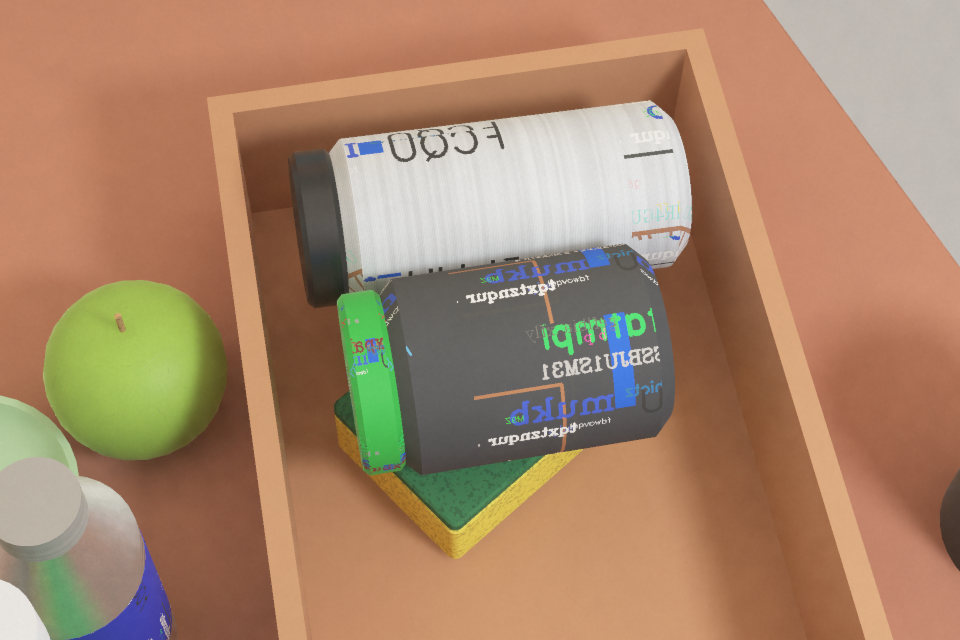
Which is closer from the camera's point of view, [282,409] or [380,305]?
[380,305]

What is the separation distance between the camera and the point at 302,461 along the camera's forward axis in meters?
0.689

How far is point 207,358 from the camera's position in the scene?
65.9 cm

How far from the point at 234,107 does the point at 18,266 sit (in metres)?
0.126

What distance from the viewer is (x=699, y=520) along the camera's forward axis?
26.73 inches

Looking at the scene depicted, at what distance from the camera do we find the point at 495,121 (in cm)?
65.9

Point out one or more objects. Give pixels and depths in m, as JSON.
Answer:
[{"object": "bottle", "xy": [79, 556], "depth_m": 0.554}]

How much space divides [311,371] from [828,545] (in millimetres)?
222

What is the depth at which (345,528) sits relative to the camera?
2.216ft

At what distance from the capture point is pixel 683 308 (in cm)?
72.5

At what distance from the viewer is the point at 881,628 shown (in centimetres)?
58.3

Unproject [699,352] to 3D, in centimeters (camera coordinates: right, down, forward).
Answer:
(8.9, 1.3, 71.5)

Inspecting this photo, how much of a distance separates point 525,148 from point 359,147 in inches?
2.40

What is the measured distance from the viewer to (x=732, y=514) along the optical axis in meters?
0.680

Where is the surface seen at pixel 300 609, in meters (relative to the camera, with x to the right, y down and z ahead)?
(-0.060, 0.096, 0.584)

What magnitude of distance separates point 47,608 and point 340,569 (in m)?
0.137

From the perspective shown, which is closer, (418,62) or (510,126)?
(510,126)

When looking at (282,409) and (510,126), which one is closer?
(510,126)
